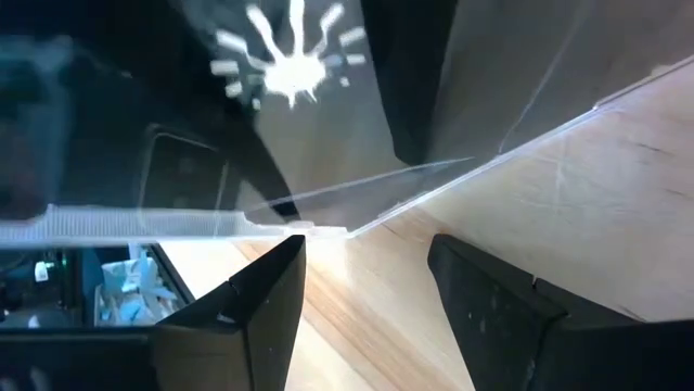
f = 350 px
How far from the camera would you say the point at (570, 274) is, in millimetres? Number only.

85

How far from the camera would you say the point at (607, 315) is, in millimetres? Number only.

59

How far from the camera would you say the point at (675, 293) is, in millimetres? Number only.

73

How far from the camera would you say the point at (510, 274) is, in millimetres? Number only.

76

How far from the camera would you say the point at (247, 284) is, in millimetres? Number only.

73

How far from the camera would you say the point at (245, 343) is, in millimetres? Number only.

57

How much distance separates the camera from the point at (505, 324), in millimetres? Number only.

69

